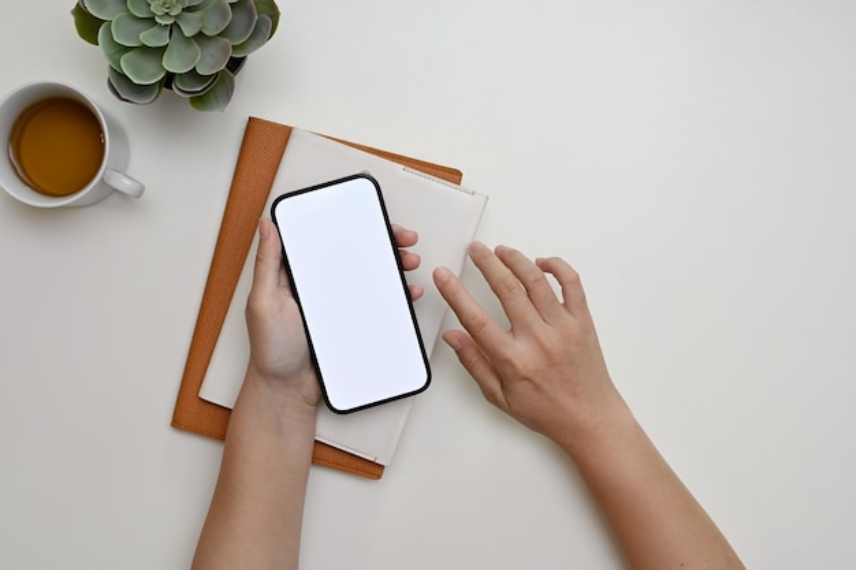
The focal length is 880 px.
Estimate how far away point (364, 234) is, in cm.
55.8
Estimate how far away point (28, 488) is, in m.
0.573
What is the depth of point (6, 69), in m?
0.566
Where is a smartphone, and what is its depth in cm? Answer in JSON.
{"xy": [350, 294], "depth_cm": 55.9}
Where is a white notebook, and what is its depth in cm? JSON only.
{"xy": [435, 246], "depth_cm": 57.1}
